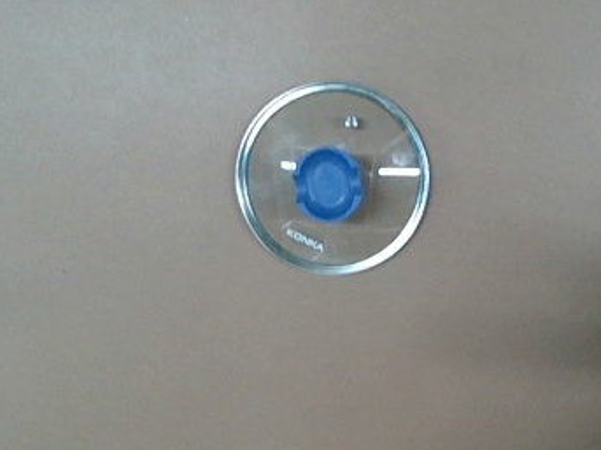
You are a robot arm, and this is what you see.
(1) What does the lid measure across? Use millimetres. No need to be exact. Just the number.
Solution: 172
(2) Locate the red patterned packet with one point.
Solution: Not in view
